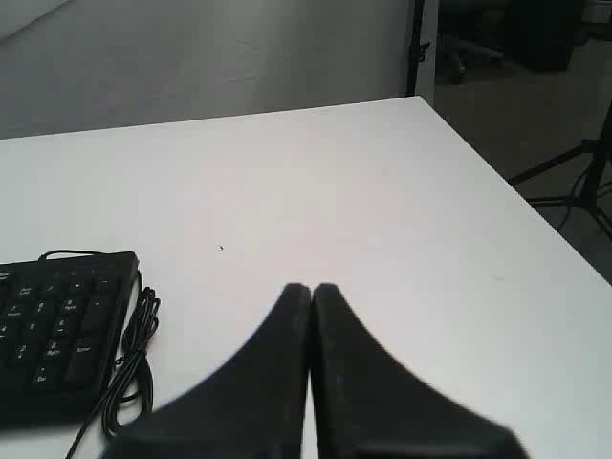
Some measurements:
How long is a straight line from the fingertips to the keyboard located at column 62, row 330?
roughly 23.7 centimeters

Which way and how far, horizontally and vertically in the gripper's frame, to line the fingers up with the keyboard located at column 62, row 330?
15.1 centimeters to the left; 10.0 centimeters down

